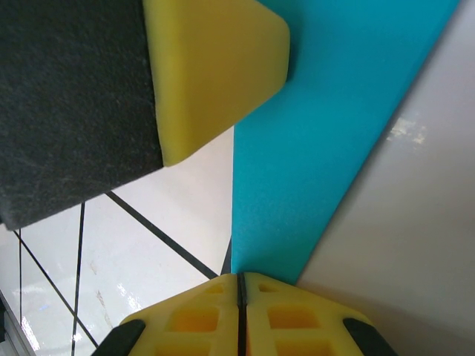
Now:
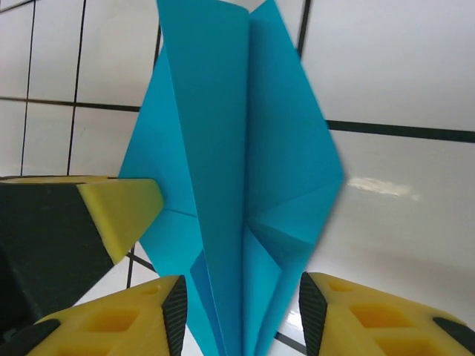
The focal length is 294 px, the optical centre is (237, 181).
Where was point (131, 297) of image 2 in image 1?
on the gripper
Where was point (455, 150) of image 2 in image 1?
out of view
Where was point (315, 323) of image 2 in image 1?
on the gripper
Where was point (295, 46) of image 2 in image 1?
out of view
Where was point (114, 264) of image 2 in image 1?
moved
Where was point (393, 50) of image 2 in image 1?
out of view
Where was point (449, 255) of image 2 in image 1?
out of view
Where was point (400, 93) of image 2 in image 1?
out of view
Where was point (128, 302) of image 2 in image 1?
on the gripper
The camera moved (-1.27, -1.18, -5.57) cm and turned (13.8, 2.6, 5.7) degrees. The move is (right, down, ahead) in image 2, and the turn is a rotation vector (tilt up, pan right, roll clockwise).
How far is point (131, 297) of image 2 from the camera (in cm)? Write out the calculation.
In image 1: it moves with the camera, so can't triangulate
Estimated depth ≈ 7.4 cm
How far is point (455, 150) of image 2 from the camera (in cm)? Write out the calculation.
In image 1: out of view, so can't triangulate
Estimated depth ≈ 10.0 cm
